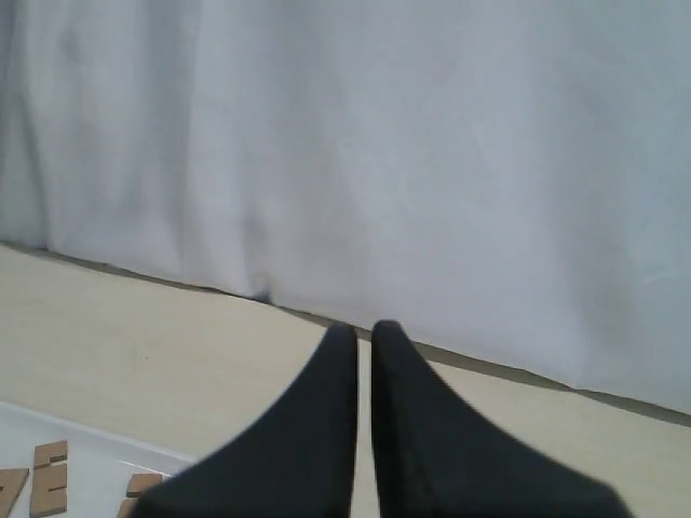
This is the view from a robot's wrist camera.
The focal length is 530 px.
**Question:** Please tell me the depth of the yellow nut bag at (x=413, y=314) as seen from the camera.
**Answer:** There isn't a yellow nut bag in this view.

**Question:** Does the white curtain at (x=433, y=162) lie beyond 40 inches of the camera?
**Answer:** nope

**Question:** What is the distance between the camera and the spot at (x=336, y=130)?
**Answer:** It's 23.2 inches away.

